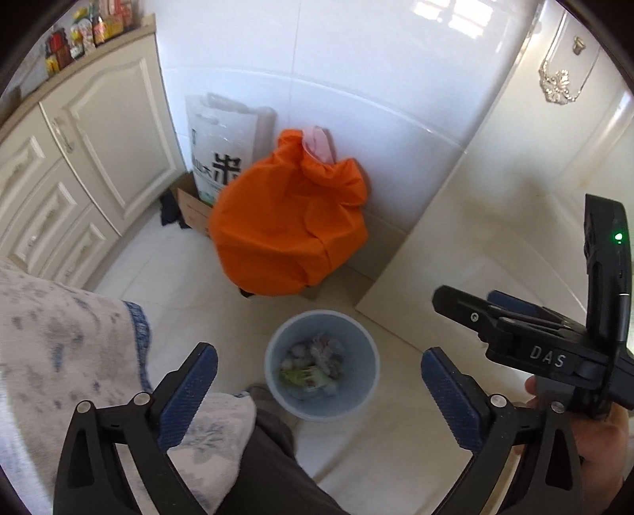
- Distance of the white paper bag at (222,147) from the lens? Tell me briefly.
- 19.7 inches, roughly.
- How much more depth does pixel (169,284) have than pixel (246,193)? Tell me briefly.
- by 12.7 inches
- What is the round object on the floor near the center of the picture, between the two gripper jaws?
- It is a light blue-grey bin with some trash inside.
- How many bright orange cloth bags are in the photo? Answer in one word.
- One
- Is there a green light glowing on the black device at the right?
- Yes, a small green light is glowing on it.
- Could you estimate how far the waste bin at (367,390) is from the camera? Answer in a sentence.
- I'd estimate 20.1 inches.
